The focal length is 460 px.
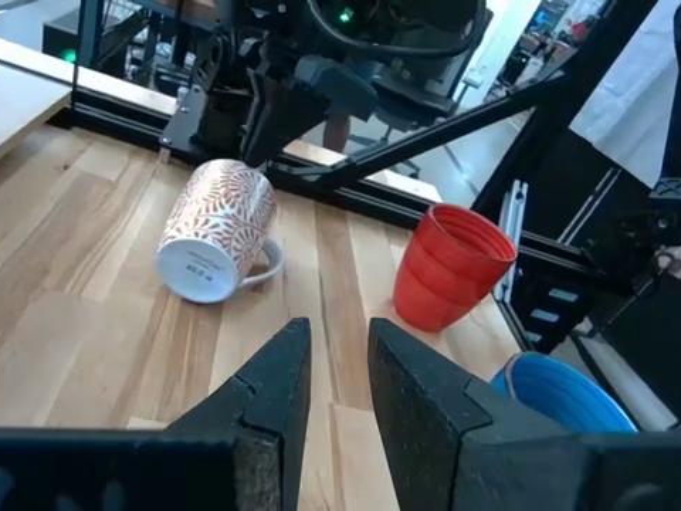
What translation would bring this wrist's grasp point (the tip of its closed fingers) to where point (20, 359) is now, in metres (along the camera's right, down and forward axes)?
(-0.198, 0.044, 0.155)

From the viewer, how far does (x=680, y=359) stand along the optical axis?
2.119 metres

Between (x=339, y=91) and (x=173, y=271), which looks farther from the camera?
(x=173, y=271)

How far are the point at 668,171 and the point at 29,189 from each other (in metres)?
0.769

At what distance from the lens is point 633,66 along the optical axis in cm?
240.7

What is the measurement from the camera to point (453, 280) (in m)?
0.408

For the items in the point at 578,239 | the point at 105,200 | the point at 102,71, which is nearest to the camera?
the point at 105,200

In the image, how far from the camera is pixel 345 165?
56.6cm

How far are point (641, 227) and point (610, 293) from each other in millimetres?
105

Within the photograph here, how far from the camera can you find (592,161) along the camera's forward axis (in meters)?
2.613

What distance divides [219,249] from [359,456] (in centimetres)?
17.3

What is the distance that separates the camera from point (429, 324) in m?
0.448

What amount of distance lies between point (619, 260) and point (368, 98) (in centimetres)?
56.1

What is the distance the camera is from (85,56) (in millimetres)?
1449

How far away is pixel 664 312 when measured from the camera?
7.243ft

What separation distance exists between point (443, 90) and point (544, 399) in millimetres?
2977

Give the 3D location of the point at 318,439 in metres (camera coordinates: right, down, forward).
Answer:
(-0.016, 0.125, 0.311)

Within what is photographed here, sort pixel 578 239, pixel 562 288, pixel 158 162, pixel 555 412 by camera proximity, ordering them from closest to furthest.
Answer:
pixel 555 412, pixel 158 162, pixel 562 288, pixel 578 239

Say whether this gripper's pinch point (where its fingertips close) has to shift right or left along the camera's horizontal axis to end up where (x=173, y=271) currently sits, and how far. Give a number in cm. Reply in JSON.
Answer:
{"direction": "left", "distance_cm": 12.6}

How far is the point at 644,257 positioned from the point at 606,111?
7.180 feet

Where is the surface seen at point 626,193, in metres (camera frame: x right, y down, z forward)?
(1.430, -0.310, 2.422)

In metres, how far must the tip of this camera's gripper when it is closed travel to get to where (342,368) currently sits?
0.273

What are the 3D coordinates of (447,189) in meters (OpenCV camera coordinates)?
(0.730, -0.455, 3.247)

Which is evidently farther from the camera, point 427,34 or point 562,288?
point 562,288

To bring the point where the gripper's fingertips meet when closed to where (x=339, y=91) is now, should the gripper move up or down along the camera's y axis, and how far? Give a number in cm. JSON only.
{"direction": "up", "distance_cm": 12.9}

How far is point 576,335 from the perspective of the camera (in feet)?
8.156
